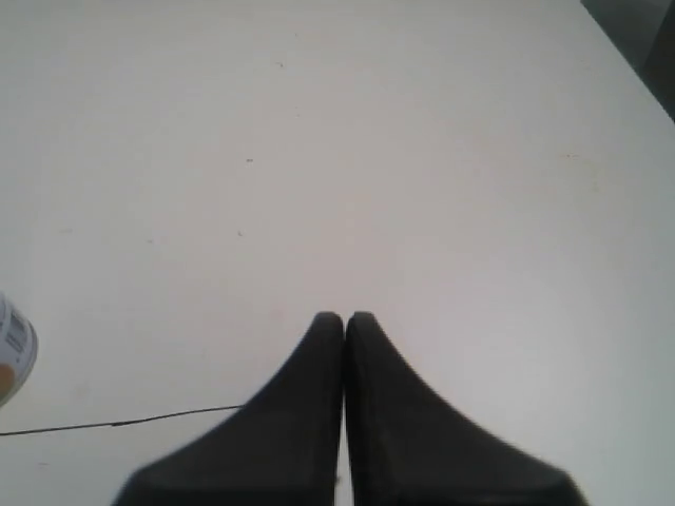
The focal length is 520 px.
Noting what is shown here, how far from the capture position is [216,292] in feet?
0.928

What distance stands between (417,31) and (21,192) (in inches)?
13.27

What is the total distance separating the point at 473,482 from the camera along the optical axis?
5.3 cm

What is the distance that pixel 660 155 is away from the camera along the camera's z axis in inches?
14.24

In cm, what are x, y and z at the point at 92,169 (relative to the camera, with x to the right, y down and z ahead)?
(-16.0, -4.2, 34.2)

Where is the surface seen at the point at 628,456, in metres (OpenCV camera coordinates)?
(0.129, 0.099, 0.232)

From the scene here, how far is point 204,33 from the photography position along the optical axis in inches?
17.83

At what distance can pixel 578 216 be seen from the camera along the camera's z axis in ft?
1.061

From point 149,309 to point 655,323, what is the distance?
266 millimetres

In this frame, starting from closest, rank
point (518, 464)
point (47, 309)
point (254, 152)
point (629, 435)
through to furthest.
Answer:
point (518, 464) < point (629, 435) < point (47, 309) < point (254, 152)

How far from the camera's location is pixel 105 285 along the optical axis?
0.284 metres

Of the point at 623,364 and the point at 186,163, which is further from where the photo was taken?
the point at 186,163

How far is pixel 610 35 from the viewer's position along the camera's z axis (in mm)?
565

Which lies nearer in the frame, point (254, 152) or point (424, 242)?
point (424, 242)

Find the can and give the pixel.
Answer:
[14,357]

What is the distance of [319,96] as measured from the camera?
399 mm

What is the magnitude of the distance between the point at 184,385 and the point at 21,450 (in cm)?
7.1

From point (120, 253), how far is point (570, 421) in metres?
0.249
